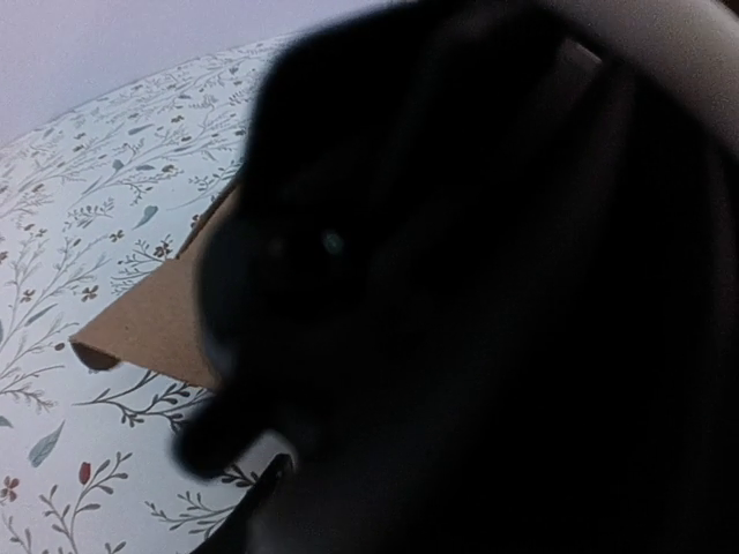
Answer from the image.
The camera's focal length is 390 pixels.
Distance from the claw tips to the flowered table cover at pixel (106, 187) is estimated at 0.33 metres.
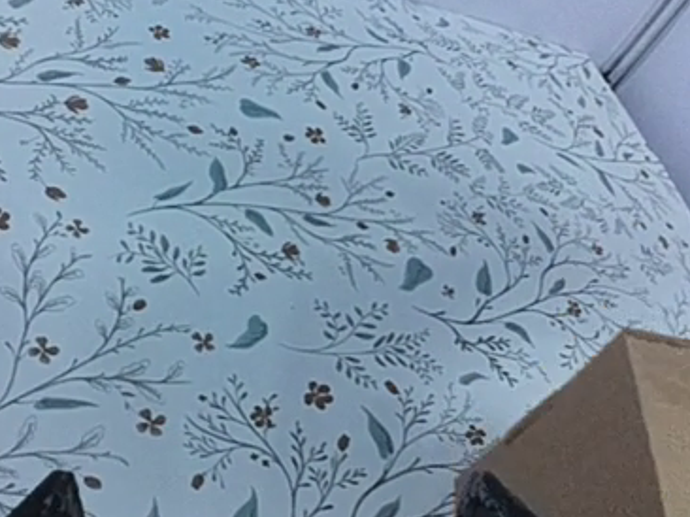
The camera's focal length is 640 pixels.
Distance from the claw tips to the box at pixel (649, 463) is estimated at 0.10 metres.
